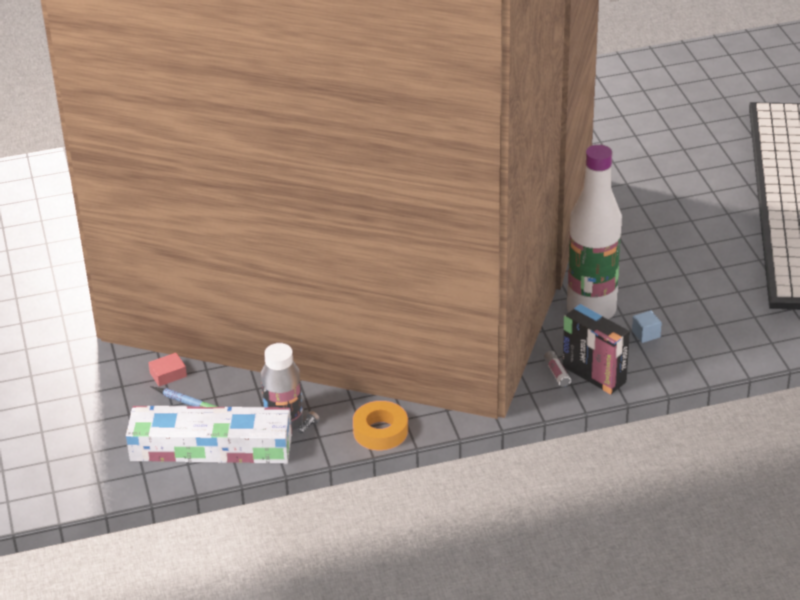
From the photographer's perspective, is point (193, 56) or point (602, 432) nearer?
point (193, 56)

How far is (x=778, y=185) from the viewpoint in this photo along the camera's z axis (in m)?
2.497

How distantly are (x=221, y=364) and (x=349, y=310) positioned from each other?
206 millimetres

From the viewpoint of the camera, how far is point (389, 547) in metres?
2.955

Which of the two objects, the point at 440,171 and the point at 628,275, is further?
the point at 628,275

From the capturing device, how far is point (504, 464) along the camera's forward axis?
308.9 cm

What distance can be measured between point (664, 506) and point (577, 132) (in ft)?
2.909

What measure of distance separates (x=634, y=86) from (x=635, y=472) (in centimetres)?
68.1

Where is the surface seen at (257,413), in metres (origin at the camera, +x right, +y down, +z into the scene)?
(-0.160, 0.127, 2.147)

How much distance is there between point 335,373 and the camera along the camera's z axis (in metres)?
2.223

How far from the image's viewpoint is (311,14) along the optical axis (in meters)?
1.918

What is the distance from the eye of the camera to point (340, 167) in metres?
2.029

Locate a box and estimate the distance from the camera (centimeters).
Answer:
(209,434), 212.3 centimeters

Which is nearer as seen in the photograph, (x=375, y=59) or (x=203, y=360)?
(x=375, y=59)

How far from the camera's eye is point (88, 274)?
2.252m

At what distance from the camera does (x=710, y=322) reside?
231.0 centimetres

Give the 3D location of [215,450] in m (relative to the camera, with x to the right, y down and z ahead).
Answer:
(-0.205, 0.168, 2.133)

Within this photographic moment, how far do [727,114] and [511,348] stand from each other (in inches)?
26.42

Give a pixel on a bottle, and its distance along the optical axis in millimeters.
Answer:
[595,238], 2233 millimeters
